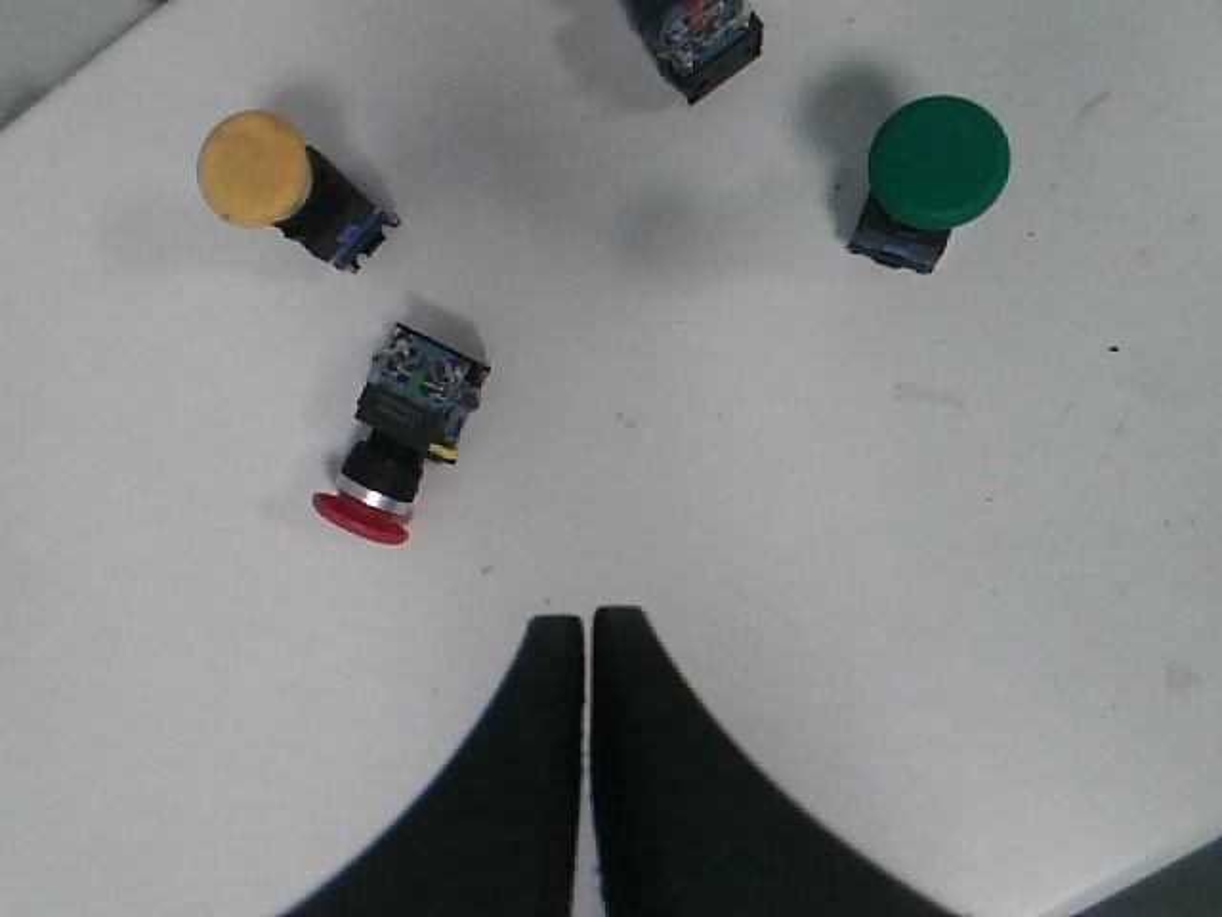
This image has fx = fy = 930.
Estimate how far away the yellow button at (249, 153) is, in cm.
29.4
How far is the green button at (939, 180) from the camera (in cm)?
26.1
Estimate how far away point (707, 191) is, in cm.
35.5
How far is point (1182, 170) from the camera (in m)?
0.32
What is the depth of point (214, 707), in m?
0.39
